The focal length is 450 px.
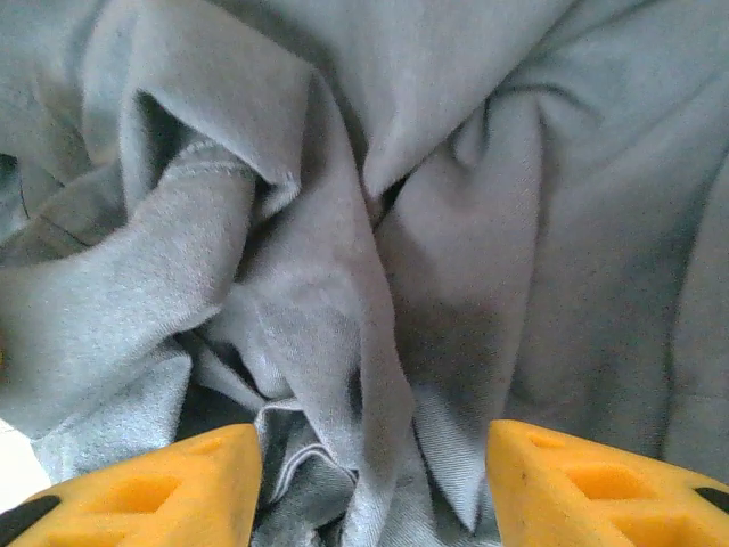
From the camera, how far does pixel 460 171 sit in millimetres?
144

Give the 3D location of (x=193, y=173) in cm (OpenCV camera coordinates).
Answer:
(-4.3, -2.5, 10.9)

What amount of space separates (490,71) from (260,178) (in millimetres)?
71

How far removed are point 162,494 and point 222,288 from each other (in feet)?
0.165

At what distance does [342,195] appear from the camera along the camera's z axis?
0.420 ft

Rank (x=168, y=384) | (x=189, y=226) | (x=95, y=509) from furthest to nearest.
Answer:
(x=168, y=384) → (x=189, y=226) → (x=95, y=509)

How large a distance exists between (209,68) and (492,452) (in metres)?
0.111

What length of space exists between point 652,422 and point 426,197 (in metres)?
0.100

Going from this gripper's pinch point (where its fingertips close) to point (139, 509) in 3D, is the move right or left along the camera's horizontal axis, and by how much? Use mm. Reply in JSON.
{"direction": "left", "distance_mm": 39}

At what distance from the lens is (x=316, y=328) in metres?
0.125

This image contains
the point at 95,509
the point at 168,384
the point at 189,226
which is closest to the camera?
the point at 95,509

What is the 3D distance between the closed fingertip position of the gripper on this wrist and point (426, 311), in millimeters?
52

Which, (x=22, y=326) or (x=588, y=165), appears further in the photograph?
(x=588, y=165)

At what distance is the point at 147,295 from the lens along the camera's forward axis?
10.5cm

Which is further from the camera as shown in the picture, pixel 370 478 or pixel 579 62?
pixel 579 62

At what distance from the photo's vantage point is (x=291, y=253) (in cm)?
12.3

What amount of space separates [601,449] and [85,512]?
80 mm

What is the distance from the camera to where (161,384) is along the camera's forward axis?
134 mm

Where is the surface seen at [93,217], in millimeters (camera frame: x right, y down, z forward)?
(-84, -17, 135)

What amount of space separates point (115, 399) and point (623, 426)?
159 mm

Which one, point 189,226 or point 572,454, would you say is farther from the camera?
point 189,226

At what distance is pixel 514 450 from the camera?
0.078 m

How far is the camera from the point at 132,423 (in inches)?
5.34

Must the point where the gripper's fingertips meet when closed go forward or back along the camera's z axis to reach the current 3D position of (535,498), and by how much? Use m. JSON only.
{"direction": "back", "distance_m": 0.025}

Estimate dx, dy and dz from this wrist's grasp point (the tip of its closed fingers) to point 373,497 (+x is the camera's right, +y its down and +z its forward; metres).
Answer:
(0.000, 0.023, 0.022)

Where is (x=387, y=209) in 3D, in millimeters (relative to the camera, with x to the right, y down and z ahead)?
(6, -21, 144)

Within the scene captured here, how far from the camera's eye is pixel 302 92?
0.126 metres
